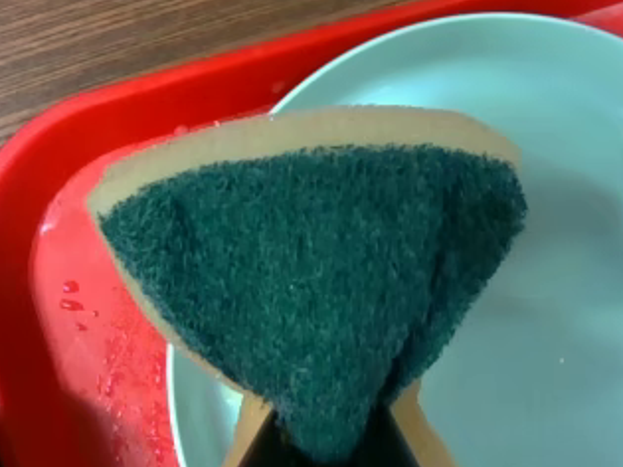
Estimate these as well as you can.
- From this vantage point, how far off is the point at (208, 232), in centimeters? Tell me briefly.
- Looking through the camera, the point at (208, 232) is about 7.7 centimetres away.
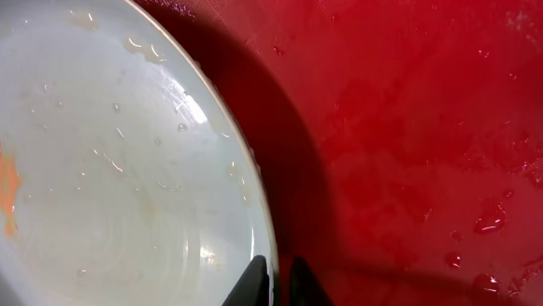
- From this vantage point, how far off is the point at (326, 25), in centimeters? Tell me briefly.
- Looking through the camera, the point at (326, 25) is about 8.5 centimetres away.
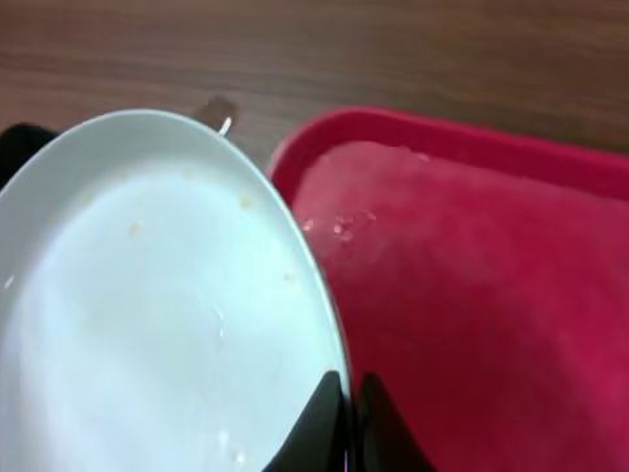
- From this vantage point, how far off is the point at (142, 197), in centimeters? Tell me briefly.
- Looking through the camera, the point at (142, 197) is about 14.9 centimetres away.
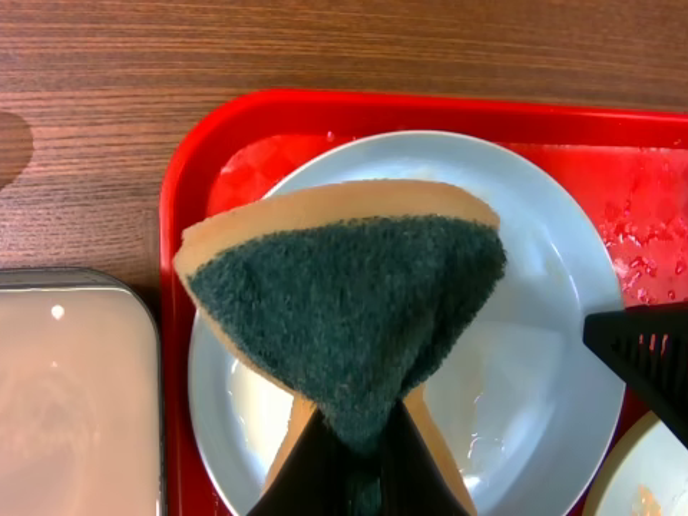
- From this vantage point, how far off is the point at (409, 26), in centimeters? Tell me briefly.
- Looking through the camera, the point at (409, 26) is about 20.3 centimetres away.
